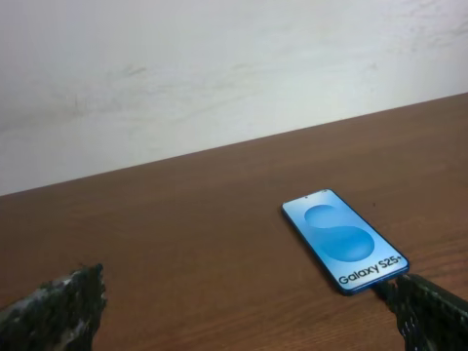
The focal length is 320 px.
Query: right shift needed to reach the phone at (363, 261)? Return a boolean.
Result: true
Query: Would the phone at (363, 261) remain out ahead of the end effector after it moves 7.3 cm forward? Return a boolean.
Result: true
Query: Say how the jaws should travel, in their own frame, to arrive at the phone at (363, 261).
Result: right 10.9 cm; down 14.3 cm; forward 17.4 cm
